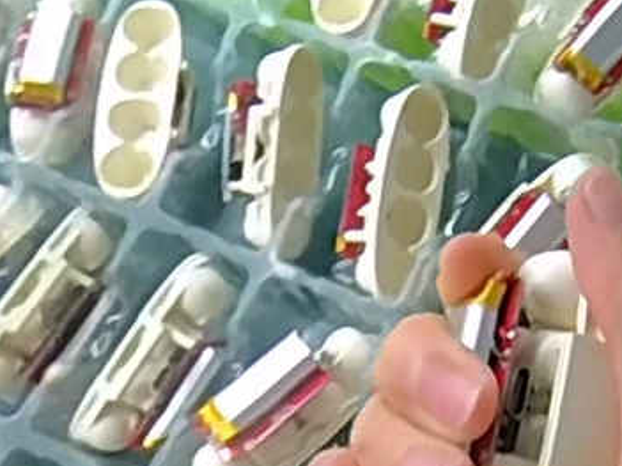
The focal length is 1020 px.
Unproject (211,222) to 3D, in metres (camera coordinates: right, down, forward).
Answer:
(-0.029, -0.003, 0.341)

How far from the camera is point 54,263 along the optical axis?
0.334m

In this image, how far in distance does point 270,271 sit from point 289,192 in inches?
1.12

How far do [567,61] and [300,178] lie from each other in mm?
92

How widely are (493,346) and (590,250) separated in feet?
0.079

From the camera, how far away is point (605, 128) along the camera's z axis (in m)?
0.279

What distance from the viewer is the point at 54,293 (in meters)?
0.334

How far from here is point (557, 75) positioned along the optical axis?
297 mm

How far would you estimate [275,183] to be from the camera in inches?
12.58

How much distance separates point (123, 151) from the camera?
1.121 feet

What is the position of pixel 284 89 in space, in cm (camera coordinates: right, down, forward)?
(-0.6, -4.4, 31.9)

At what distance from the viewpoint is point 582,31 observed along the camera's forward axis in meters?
0.289

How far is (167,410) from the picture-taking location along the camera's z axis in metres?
0.310

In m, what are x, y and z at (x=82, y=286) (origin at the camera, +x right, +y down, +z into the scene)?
(-0.067, 0.016, 0.337)

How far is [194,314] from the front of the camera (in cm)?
31.3
